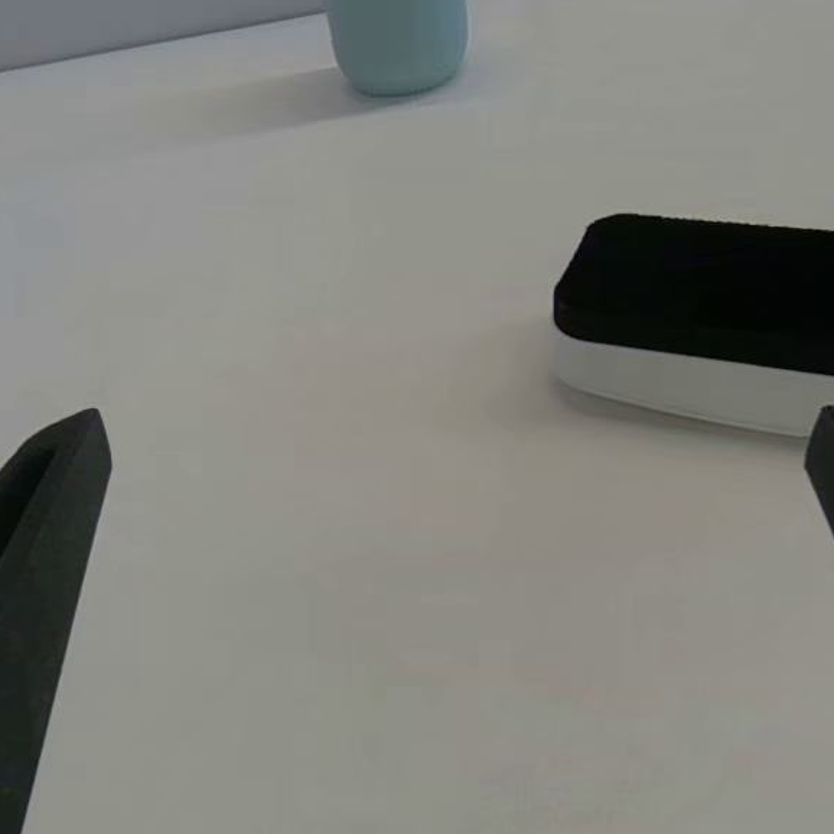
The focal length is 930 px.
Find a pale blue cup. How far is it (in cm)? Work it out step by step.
Pixel: (390, 58)
Edge pixels: (328, 22), (466, 22)
Apparent span = 466 − 328 = 138 px
True span ≈ 6.8 cm
Depth = focal length × true span / apparent span = 930 × 6.8 / 138 = 45.8 cm
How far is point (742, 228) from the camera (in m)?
0.270
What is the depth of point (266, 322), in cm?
33.8
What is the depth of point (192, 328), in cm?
34.5
